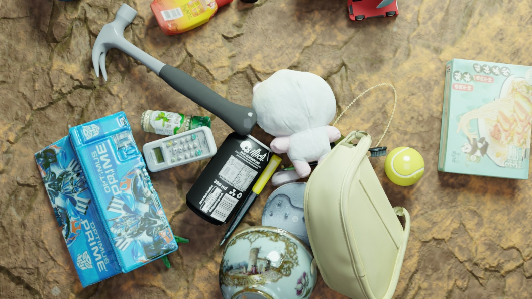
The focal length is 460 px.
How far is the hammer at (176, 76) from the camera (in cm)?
73.9
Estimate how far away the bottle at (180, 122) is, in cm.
76.2
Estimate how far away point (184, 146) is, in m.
0.735
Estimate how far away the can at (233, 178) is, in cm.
74.2
